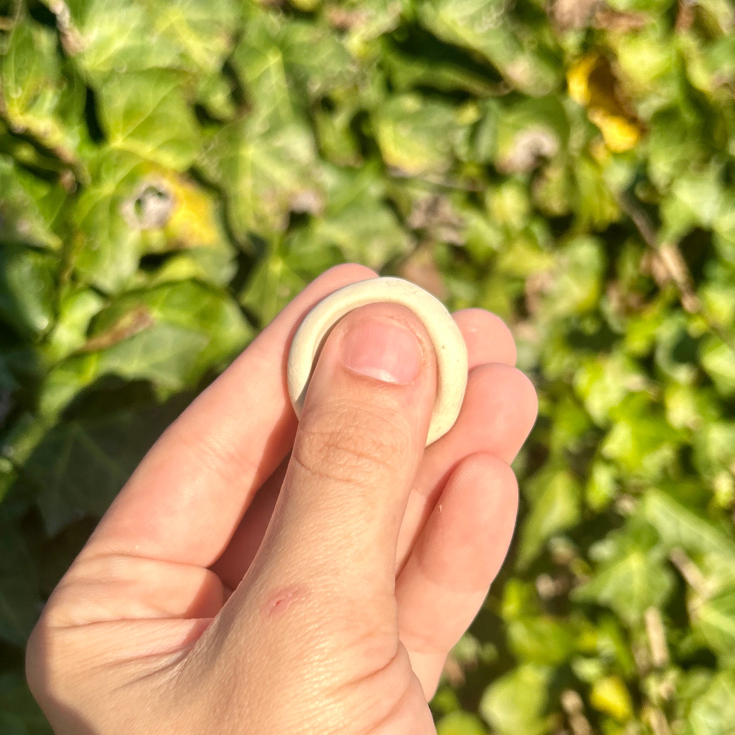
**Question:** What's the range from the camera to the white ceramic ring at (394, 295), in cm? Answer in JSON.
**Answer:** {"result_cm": 16.3}

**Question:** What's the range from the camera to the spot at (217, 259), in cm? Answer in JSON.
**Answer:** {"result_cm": 18.6}

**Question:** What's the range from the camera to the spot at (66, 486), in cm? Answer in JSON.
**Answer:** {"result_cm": 17.0}

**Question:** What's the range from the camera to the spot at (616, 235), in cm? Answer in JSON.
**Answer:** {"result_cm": 21.8}

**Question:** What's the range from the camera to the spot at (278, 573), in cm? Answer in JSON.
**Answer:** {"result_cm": 13.7}

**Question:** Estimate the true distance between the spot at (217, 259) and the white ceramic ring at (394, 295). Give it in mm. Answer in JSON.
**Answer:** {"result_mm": 41}

